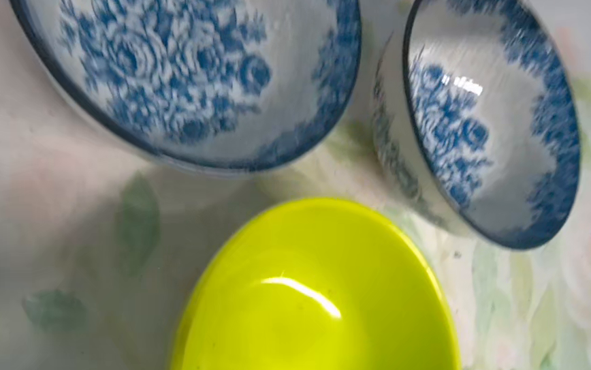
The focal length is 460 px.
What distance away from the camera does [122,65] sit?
6.34 inches

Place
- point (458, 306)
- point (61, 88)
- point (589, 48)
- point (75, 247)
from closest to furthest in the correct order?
point (61, 88), point (75, 247), point (458, 306), point (589, 48)

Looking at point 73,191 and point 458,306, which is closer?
point 73,191

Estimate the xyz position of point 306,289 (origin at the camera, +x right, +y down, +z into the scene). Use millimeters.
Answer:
(3, 40, 186)

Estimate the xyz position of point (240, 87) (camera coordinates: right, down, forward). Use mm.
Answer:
(-23, -35, 180)

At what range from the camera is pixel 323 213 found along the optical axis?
15.6 cm

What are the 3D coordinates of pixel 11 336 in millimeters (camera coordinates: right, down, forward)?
(-92, 46, 138)

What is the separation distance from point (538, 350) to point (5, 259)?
0.964 feet

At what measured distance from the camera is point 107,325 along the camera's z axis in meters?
0.155

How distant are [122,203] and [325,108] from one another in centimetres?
8.0

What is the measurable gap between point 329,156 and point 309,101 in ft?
0.200

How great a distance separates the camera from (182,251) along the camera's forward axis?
0.174 meters

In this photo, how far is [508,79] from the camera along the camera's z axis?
244mm

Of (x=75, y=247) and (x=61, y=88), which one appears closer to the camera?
(x=61, y=88)

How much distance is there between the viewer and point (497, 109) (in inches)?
9.88

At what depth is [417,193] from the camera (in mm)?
192

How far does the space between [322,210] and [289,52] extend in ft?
0.206

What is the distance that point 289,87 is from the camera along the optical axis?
17.4cm

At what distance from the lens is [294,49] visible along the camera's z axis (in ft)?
0.587

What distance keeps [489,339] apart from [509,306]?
0.026m

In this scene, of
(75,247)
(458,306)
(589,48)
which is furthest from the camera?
(589,48)

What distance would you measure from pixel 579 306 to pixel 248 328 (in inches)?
10.06

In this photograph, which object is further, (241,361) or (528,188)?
(528,188)
